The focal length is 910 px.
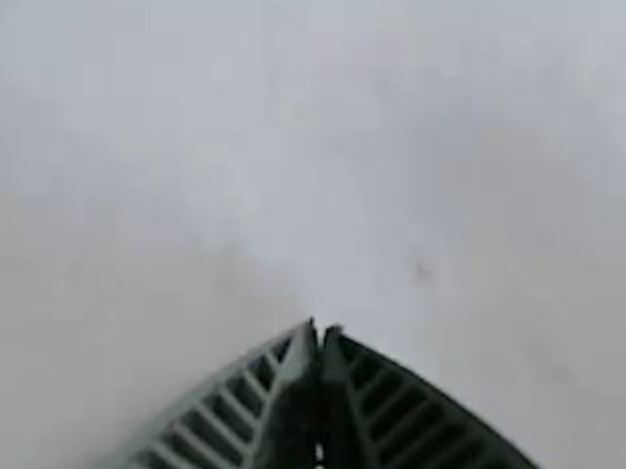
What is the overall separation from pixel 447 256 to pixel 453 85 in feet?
0.094

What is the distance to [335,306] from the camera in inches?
5.88

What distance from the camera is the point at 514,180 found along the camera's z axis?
5.83 inches

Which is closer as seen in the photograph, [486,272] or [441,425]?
[441,425]

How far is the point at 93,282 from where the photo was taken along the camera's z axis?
0.154 m

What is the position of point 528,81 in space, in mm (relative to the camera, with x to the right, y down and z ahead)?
(36, -26, 149)

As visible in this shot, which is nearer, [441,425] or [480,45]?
[441,425]

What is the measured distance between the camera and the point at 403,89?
15.1 cm

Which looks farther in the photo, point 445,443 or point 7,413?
point 7,413

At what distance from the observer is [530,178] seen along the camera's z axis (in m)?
0.148

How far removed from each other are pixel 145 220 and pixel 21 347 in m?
0.029

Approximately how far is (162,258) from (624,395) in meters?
0.078

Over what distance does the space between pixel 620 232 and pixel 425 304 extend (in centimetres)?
3.4

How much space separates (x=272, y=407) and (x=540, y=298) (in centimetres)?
5.8

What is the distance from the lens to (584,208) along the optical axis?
14.7 centimetres

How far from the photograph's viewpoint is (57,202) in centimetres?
15.6

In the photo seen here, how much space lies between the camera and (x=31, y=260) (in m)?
0.155

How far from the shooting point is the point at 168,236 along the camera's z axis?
0.502 ft

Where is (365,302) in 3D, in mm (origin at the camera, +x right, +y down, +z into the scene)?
(9, 11, 149)

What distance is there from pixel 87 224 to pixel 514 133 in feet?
0.239

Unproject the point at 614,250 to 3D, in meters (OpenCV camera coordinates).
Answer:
(0.049, 0.003, 0.145)
